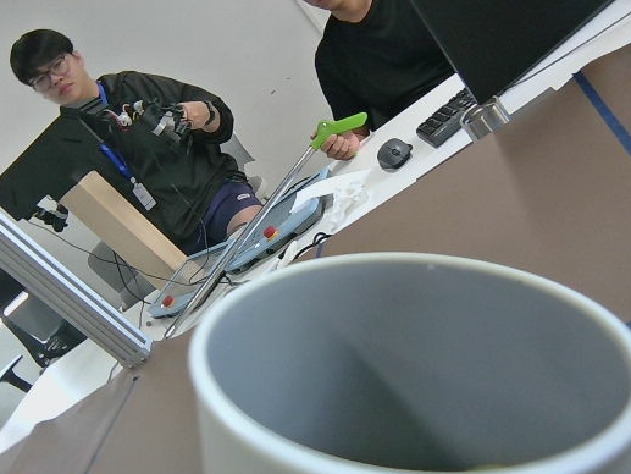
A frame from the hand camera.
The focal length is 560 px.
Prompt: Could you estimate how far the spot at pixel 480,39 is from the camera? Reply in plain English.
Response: The range from the camera to the spot at pixel 480,39 is 67.7 centimeters.

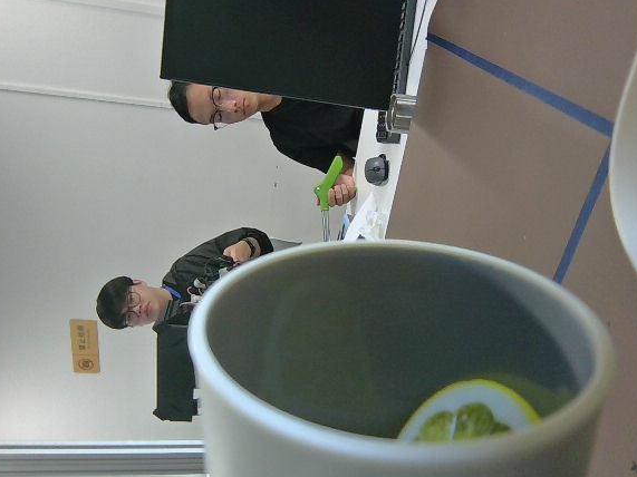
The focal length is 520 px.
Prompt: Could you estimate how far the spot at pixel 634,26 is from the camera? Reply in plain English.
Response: The range from the camera to the spot at pixel 634,26 is 32.4 centimeters.

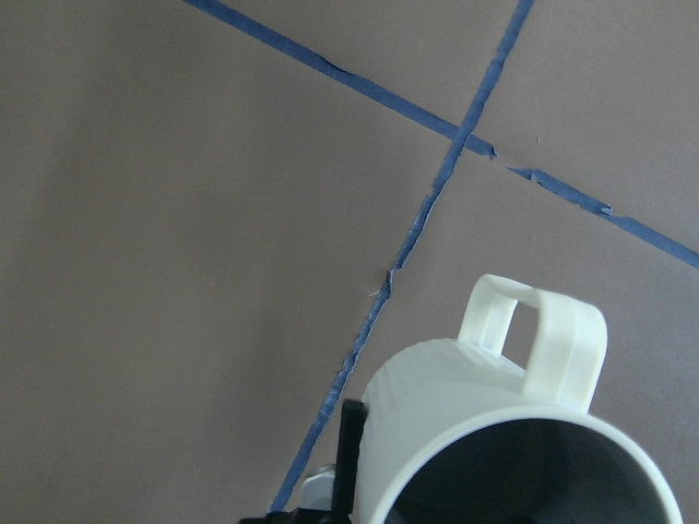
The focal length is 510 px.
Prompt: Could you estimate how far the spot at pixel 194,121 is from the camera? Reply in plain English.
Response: The range from the camera to the spot at pixel 194,121 is 33.8 centimeters.

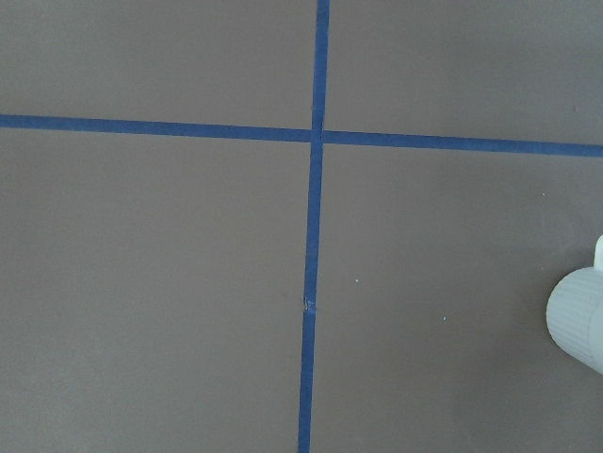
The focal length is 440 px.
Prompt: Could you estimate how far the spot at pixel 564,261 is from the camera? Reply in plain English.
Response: The range from the camera to the spot at pixel 564,261 is 35.4 centimeters.

